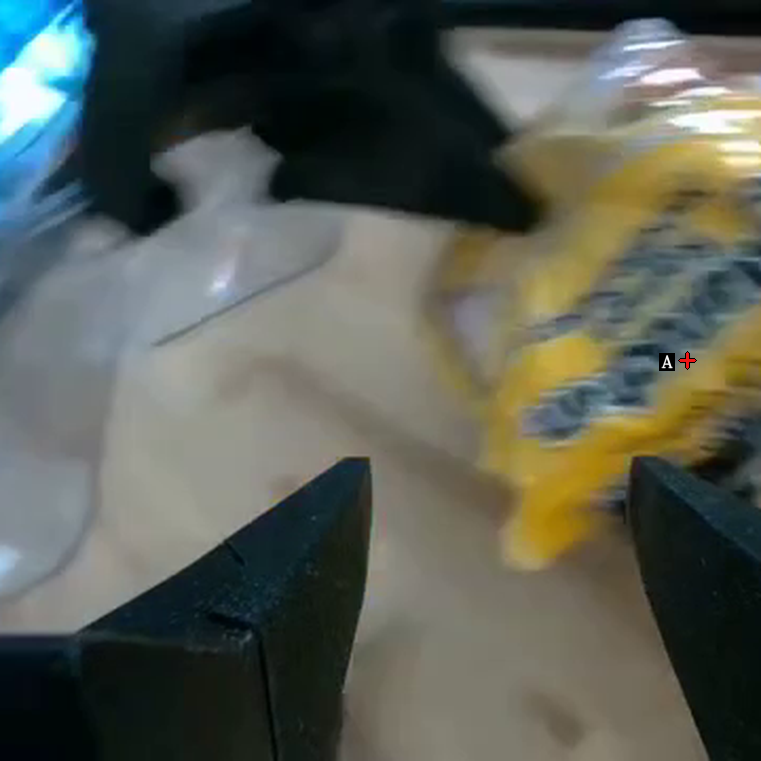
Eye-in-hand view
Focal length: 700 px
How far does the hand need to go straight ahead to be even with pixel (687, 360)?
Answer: 6.2 cm.
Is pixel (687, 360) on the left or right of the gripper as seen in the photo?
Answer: Right.
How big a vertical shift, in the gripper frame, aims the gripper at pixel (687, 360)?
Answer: Up 0.2 cm.
